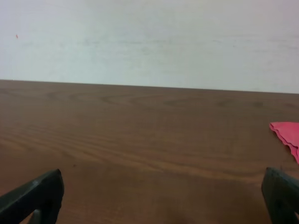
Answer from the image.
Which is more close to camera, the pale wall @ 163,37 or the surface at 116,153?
The surface at 116,153.
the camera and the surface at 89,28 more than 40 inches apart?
Nope
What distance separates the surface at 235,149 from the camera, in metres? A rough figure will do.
Roughly 0.36 metres.
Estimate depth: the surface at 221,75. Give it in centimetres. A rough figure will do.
Estimated at 57 centimetres.
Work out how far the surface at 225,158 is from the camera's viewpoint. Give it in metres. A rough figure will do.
I'd say 0.35 metres.
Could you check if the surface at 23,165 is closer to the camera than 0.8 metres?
Yep
